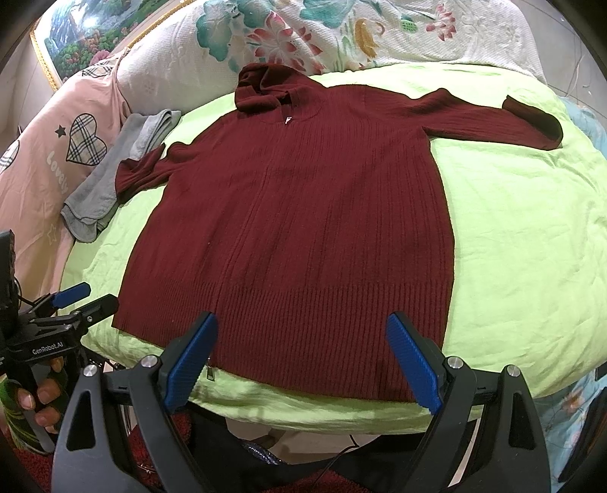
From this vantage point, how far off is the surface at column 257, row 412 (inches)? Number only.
6.9
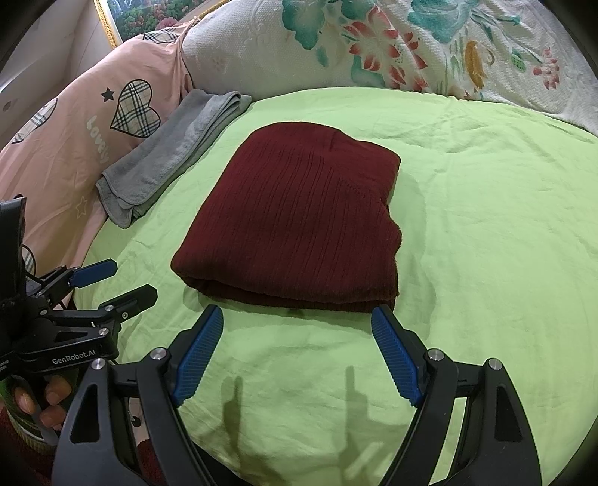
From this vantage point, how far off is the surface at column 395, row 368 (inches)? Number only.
3.2
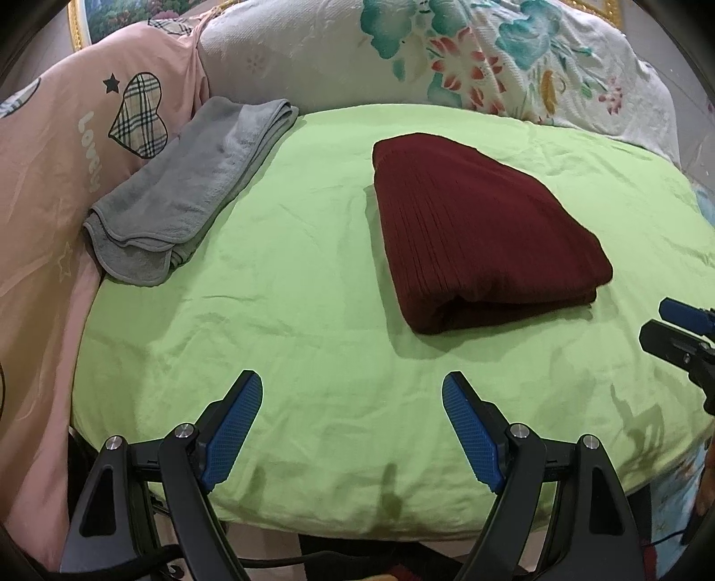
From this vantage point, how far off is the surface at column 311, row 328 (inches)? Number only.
10.8
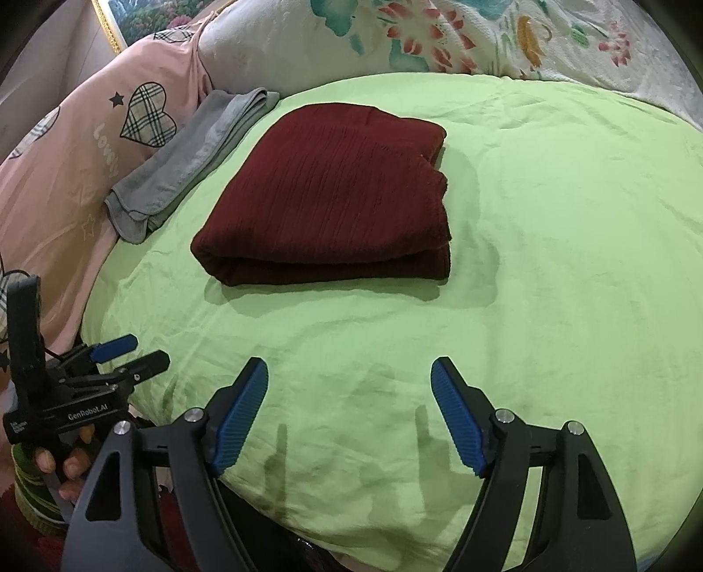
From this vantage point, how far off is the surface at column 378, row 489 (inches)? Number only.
5.1
